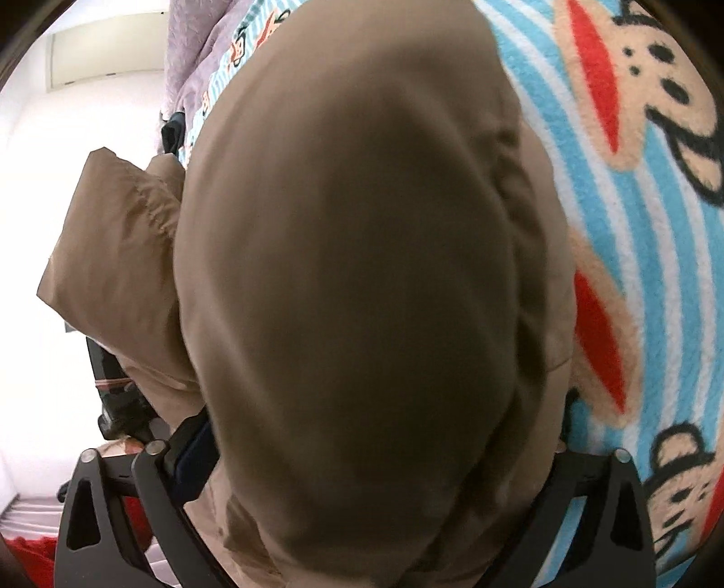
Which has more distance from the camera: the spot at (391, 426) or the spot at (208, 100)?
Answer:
The spot at (208, 100).
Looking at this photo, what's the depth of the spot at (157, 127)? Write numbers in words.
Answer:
Twenty-nine inches.
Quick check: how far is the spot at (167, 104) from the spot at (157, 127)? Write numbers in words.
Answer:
Five inches.
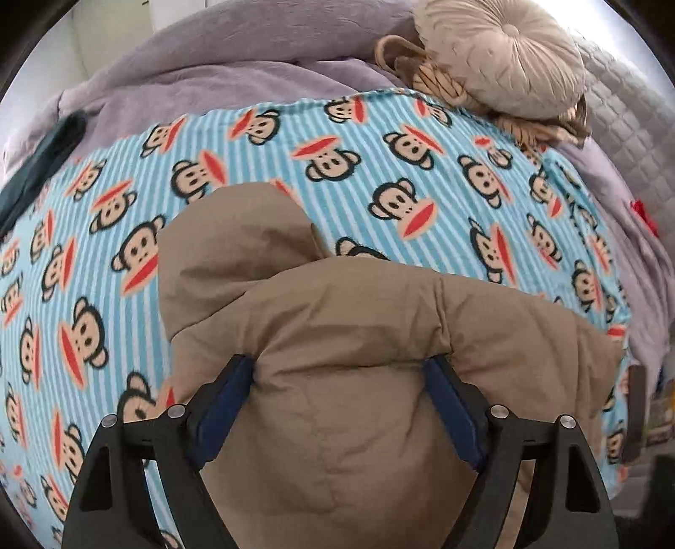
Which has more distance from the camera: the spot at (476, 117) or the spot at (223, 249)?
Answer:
The spot at (476, 117).
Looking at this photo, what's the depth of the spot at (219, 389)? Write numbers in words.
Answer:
Three inches.
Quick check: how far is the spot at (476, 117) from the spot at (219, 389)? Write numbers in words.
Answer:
Twenty-one inches.
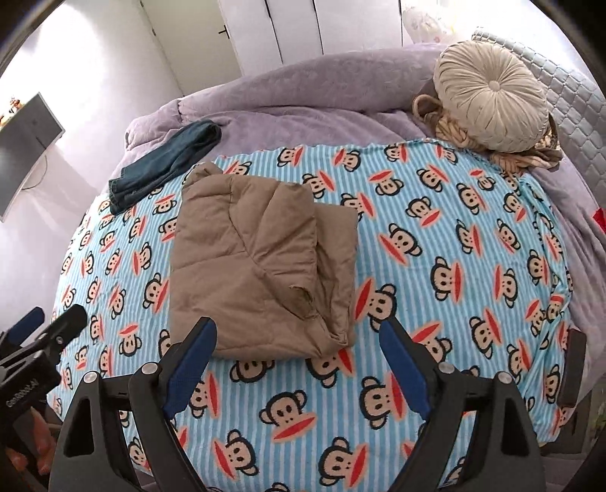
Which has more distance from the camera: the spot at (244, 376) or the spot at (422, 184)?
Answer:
The spot at (422, 184).
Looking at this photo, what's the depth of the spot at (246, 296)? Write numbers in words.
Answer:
Eleven inches.
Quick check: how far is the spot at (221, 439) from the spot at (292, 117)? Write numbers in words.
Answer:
Thirty-three inches.
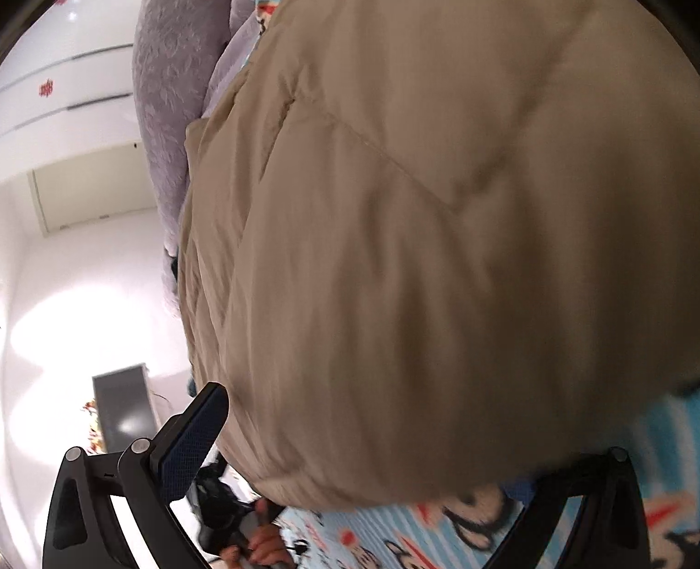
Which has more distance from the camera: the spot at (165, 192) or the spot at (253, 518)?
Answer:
The spot at (165, 192).
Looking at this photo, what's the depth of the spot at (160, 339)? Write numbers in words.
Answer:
Sixty-two inches.
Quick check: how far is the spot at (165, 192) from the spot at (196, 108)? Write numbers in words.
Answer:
Eleven inches.
